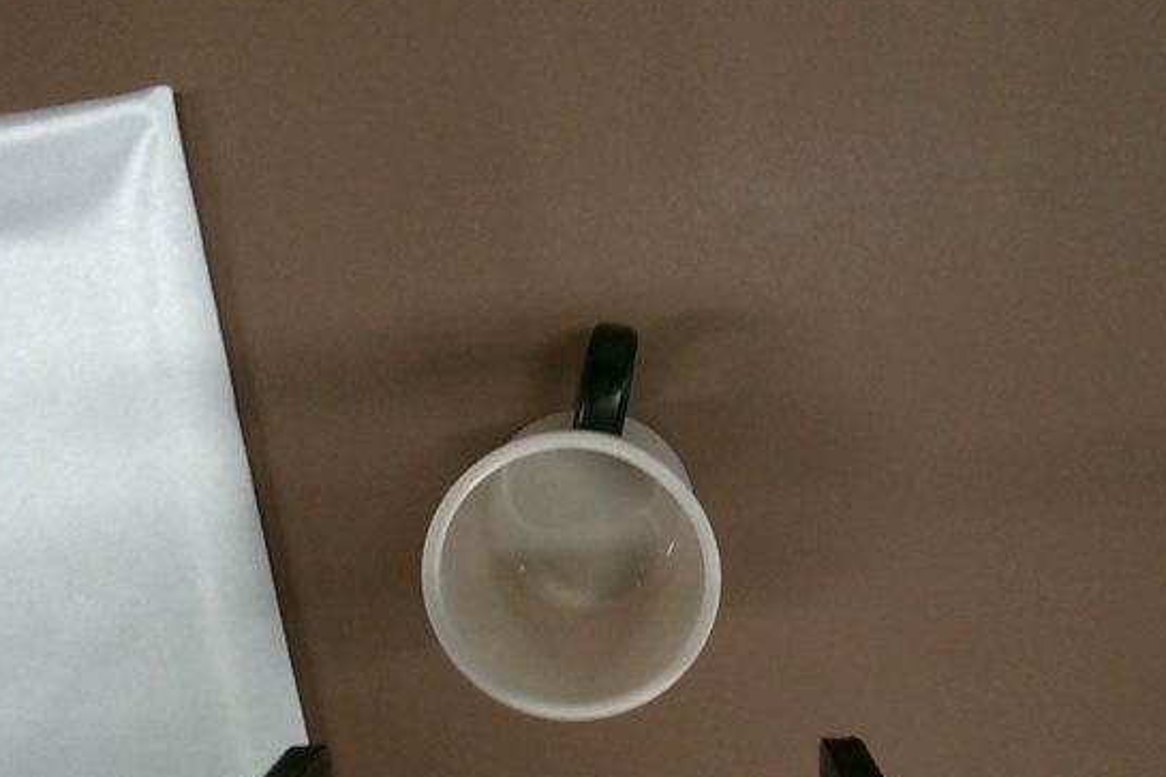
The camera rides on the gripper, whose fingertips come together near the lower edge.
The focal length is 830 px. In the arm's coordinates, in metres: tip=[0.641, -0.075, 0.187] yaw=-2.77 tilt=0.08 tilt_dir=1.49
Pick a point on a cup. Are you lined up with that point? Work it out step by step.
Cup: pixel (570, 546)
Where the gripper would land: (620, 511)
Offset right in the image ≈ -0.021 m
Offset up in the image ≈ -0.015 m
Image right, in the arm's axes = (cos(yaw), sin(yaw)) = (cos(-2.77), sin(-2.77)) = (-0.932, -0.363)
Image up, in the arm's axes = (-sin(yaw), cos(yaw)) = (0.363, -0.932)
Move = offset right · image right + offset up · image up = -0.021 · (-0.932, -0.363) + (-0.015) · (0.363, -0.932) = (0.014, 0.022) m
Goal = tip + move = (0.641, -0.075) + (0.014, 0.022) = (0.655, -0.053) m
Length of the move = √(0.014² + 0.022²) = 0.026 m
Lined up (within 0.02 m)? 0.026 ≥ 0.02, so no
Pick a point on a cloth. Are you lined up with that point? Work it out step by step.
Cloth: pixel (123, 701)
Where the gripper would land: (620, 511)
Offset right in the image ≈ -0.224 m
Offset up in the image ≈ -0.087 m
Image right, in the arm's axes = (cos(yaw), sin(yaw)) = (cos(-2.77), sin(-2.77)) = (-0.932, -0.363)
Image up, in the arm's axes = (-sin(yaw), cos(yaw)) = (0.363, -0.932)
Move = offset right · image right + offset up · image up = -0.224 · (-0.932, -0.363) + (-0.087) · (0.363, -0.932) = (0.177, 0.162) m
Goal = tip + move = (0.641, -0.075) + (0.177, 0.162) = (0.818, 0.087) m
Length of the move = √(0.177² + 0.162²) = 0.240 m
Lined up (within 0.02 m)? 0.240 ≥ 0.02, so no
